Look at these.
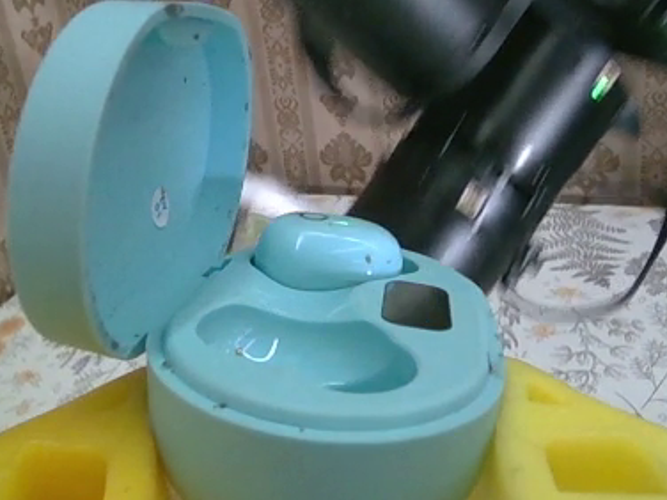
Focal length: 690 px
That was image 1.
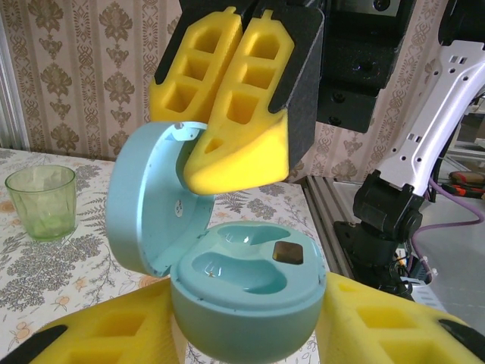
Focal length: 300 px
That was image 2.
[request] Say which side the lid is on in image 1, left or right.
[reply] left
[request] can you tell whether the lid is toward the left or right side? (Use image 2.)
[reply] left
